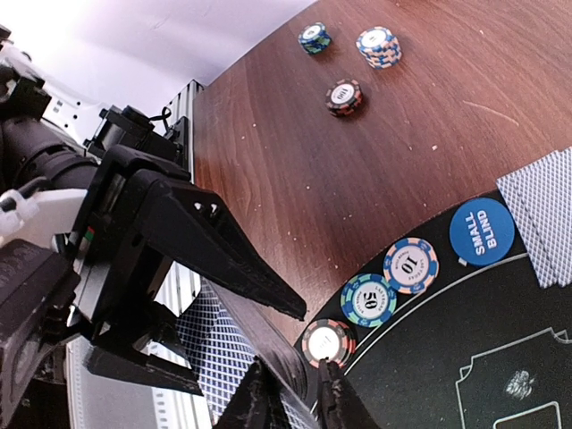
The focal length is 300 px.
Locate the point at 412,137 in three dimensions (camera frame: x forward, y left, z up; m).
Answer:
(0.247, -0.107, 0.066)

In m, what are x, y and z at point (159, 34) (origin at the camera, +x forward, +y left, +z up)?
(0.472, 0.249, 0.337)

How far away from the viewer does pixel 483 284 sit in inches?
6.85

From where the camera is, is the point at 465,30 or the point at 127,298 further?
the point at 465,30

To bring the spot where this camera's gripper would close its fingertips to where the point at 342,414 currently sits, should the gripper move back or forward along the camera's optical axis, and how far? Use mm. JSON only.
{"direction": "back", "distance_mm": 31}

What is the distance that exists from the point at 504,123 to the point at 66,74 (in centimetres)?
73.9

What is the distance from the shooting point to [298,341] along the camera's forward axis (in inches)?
9.49

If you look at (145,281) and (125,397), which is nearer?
(145,281)

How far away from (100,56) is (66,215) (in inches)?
22.44

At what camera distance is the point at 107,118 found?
33.8 cm

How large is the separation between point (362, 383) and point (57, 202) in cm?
22.1

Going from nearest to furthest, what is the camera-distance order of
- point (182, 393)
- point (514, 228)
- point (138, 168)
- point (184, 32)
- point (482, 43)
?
point (138, 168), point (514, 228), point (482, 43), point (182, 393), point (184, 32)

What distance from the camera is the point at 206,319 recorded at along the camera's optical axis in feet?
0.428

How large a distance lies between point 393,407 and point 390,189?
17.3 cm

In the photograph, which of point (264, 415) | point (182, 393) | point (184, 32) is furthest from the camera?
point (184, 32)

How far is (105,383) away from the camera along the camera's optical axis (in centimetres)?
40.2

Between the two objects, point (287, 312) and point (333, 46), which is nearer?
point (287, 312)

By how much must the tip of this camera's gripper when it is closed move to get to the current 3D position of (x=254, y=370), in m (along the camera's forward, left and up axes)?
(-0.009, 0.013, 0.006)

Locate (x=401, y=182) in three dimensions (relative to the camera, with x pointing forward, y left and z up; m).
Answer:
(0.240, -0.092, 0.024)

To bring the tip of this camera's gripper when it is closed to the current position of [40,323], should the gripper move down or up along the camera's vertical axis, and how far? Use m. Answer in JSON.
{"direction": "up", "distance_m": 0.026}

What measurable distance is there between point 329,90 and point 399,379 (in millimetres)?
298

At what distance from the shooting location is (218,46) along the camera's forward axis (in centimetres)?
52.5

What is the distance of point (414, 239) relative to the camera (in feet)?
0.677

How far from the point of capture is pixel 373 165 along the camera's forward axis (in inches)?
10.30

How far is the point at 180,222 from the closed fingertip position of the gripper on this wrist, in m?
0.067

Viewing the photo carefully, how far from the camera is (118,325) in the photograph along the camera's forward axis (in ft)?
0.413

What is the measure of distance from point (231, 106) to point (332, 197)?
252 mm
